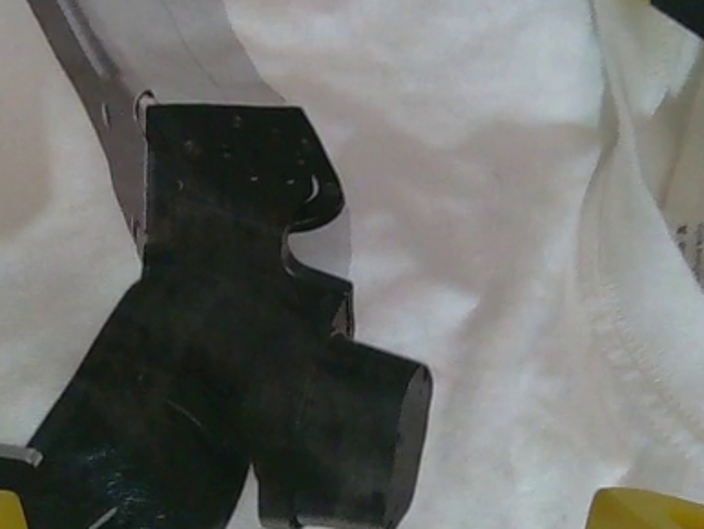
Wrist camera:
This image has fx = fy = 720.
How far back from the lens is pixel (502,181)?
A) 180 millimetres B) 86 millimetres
A
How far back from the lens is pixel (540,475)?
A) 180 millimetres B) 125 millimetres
A
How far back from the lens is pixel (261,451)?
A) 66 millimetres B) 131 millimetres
B
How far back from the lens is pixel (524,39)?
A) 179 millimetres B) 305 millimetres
A
